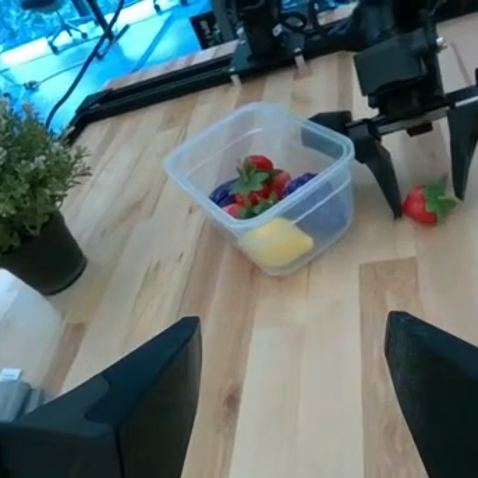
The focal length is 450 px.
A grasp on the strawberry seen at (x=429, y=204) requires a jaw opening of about 1.3 inches.
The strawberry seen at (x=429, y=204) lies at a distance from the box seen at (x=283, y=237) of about 5.0 inches.
